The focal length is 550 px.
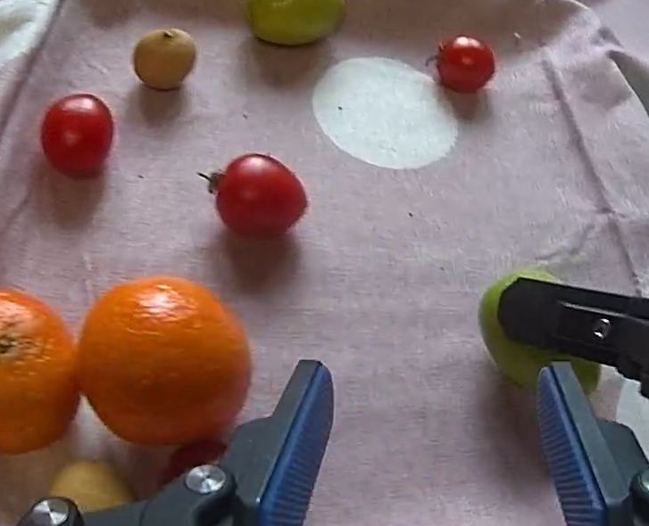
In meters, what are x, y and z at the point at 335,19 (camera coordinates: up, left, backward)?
(0.114, -0.001, -0.239)

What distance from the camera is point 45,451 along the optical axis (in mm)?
139

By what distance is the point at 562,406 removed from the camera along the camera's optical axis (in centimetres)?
9.2

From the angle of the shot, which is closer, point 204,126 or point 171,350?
point 171,350

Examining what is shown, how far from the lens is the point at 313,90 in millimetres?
235

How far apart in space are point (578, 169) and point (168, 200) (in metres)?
0.174

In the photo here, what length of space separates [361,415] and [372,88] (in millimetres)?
150

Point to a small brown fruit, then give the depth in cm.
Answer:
(163, 59), 20.2 cm

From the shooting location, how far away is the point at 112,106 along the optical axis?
20.7cm

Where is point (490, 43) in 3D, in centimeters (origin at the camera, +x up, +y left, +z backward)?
(11.9, -8.6, -26.7)

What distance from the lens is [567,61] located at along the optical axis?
252 mm

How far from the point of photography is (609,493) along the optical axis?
0.225ft

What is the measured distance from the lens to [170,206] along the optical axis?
191mm

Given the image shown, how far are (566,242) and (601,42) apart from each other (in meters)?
0.134

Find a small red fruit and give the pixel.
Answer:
(193, 454)

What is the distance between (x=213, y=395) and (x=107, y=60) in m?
0.166

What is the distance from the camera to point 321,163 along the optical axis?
0.214 m

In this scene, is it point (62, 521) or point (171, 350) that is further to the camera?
point (171, 350)

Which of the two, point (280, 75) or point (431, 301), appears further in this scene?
point (280, 75)
